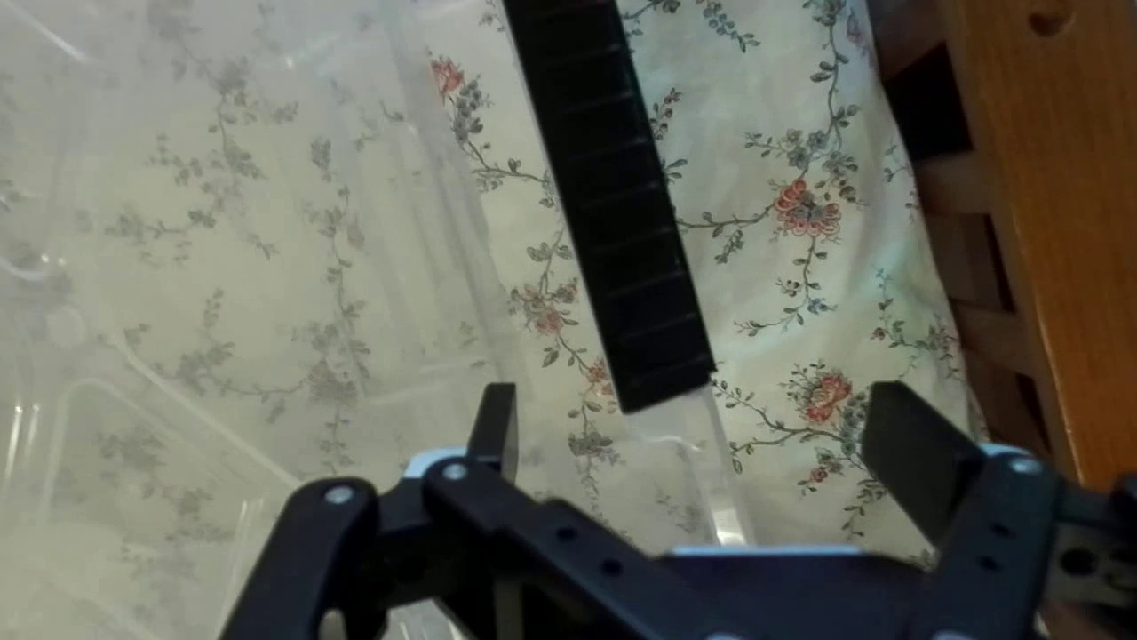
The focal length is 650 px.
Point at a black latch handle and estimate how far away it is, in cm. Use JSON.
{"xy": [612, 213], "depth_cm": 16.0}
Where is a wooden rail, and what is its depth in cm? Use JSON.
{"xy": [1047, 222], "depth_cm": 34.4}
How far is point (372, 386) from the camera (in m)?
0.491
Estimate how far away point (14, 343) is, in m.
0.533
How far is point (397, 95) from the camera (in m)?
0.451
